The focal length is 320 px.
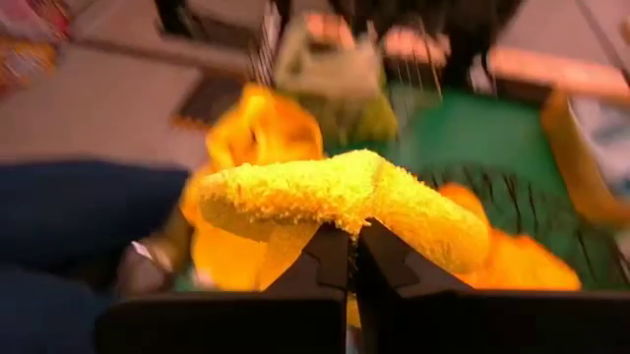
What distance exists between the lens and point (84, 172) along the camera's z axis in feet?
1.91

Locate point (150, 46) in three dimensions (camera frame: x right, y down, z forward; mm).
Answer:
(-1020, -815, 1970)

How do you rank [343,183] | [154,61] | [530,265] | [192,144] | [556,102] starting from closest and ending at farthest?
[343,183] < [530,265] < [556,102] < [192,144] < [154,61]

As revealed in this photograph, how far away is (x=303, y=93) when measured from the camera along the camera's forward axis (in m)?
0.50

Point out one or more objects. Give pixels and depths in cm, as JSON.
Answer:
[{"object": "yellow towel", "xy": [344, 197], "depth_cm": 9.8}]

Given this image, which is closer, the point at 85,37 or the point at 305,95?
the point at 305,95

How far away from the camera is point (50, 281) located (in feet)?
1.63

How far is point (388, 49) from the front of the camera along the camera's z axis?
2.216 feet

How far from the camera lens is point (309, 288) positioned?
0.06 metres

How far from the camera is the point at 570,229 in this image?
476 millimetres

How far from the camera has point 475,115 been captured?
0.61 m

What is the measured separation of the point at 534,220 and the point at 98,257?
29.80 inches

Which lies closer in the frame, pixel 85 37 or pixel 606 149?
pixel 606 149

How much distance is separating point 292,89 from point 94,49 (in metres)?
2.03

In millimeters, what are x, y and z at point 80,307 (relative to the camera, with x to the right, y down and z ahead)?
(-362, 200, 488)

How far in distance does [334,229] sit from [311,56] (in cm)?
48.2

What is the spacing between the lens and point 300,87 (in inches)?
19.46

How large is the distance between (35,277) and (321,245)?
2.011ft
